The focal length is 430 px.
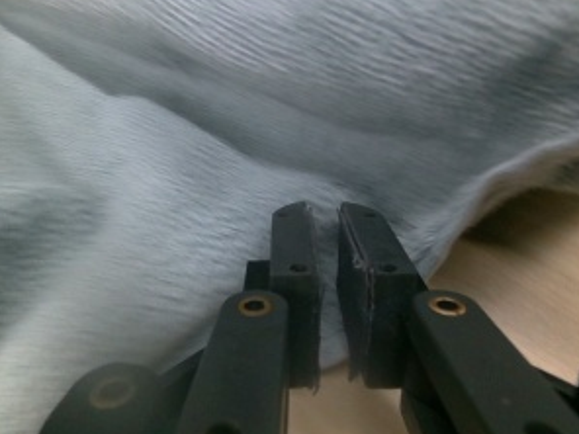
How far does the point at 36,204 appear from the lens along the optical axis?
5.76 inches

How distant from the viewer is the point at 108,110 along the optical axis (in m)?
0.177

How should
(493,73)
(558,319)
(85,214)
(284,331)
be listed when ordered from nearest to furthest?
(284,331)
(493,73)
(558,319)
(85,214)

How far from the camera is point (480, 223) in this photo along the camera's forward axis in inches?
4.72

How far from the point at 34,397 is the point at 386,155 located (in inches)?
4.31

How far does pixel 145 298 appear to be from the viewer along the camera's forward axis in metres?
0.116

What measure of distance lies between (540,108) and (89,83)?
0.178 m

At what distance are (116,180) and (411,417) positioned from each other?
128 millimetres

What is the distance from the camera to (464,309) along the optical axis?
0.070 metres

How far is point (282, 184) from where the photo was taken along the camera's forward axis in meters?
0.141

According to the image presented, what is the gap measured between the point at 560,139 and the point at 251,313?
0.077 metres

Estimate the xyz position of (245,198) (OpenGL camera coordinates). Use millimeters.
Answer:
(-14, 6, -139)

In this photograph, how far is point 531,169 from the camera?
0.099 m

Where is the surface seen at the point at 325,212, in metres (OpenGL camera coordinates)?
(0.011, 0.002, -0.129)

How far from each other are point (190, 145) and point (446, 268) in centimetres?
10.1

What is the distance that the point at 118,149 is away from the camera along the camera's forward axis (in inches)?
6.48

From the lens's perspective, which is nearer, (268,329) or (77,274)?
(268,329)

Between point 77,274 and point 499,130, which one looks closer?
point 499,130

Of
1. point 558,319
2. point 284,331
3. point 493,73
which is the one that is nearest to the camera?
point 284,331

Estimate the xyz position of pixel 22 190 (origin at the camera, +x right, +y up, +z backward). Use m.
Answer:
(-0.097, 0.010, -0.152)

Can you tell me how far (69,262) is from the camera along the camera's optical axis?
13.2 cm

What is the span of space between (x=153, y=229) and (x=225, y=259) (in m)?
0.027

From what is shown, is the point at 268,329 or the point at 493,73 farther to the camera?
the point at 493,73
